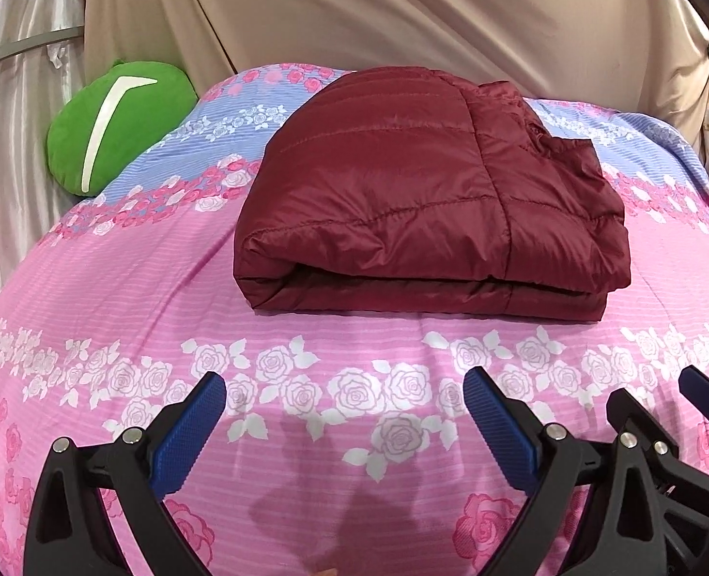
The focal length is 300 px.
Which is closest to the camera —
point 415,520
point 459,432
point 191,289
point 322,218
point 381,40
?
point 415,520

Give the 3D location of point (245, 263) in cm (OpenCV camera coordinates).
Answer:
(-5.5, -1.3, 14.3)

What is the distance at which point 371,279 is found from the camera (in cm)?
14.9

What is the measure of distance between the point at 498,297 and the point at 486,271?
2.1 cm

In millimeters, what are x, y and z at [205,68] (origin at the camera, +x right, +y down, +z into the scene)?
(-316, -474, 449)

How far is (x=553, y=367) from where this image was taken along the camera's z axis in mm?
131

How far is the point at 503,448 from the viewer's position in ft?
0.24

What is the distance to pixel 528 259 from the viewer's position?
0.409 ft

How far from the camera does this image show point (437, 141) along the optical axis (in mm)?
150

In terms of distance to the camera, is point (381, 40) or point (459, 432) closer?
point (459, 432)

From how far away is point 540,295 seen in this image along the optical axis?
138 mm

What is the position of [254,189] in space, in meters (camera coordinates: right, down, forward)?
(-0.057, -0.056, 0.158)

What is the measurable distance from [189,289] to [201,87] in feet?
1.88

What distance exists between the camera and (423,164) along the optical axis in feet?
0.46

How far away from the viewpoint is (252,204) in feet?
0.48

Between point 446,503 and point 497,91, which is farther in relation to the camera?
point 497,91

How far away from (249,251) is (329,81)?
1.633ft

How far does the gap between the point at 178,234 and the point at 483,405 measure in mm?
282

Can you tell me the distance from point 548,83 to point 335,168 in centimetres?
62.3

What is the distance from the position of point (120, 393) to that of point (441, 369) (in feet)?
0.61

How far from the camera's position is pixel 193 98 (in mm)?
480

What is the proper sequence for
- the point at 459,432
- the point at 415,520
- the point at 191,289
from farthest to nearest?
the point at 191,289 → the point at 459,432 → the point at 415,520

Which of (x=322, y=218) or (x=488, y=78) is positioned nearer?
(x=322, y=218)
